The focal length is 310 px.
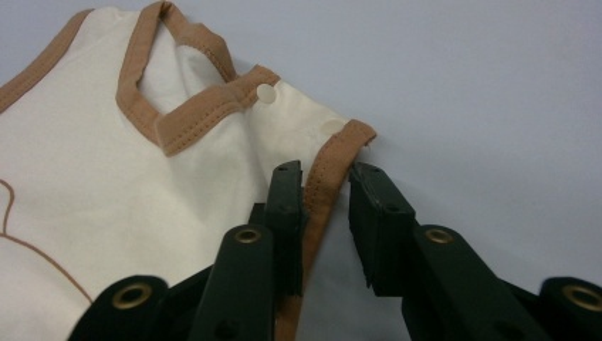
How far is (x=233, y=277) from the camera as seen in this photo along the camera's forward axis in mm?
56

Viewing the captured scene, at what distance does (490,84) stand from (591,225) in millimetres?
65

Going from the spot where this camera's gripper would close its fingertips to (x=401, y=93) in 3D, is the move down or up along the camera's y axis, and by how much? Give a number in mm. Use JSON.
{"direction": "up", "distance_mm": 40}

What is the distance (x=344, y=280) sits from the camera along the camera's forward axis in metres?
0.101

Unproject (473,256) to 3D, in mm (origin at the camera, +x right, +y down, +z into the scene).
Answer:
(34, 17, 61)

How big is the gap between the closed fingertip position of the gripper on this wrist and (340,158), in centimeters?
2.0

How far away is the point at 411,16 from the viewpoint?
0.158m

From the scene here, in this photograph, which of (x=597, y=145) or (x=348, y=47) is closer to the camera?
(x=597, y=145)

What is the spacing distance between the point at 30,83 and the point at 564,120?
0.827ft

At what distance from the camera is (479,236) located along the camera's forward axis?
4.06 inches

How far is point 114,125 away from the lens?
5.07 inches

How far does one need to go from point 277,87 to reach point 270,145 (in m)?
0.028

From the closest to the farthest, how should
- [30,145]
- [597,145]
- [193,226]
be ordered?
[193,226] → [597,145] → [30,145]

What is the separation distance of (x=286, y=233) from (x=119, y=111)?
102 millimetres

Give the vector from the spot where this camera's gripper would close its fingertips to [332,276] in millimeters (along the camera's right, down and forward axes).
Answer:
(2, 28, -11)

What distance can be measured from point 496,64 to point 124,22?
0.637 feet

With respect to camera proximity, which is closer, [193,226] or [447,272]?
[447,272]

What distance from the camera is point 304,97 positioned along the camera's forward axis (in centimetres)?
12.1

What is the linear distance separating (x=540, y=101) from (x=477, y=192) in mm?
53

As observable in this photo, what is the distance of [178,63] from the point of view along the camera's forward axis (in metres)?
0.129

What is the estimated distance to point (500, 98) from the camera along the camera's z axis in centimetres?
12.9

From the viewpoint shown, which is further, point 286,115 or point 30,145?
point 30,145

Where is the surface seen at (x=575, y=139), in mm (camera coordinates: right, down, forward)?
(105, -11, 116)

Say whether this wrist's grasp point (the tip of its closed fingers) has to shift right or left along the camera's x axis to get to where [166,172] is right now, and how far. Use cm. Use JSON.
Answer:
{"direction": "left", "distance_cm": 5.4}

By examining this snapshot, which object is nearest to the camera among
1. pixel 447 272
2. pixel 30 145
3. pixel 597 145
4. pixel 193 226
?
pixel 447 272

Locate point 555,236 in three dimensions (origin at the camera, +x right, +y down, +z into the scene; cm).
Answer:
(8.4, 2.2, 10.1)

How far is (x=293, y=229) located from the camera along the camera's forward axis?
7.2 cm
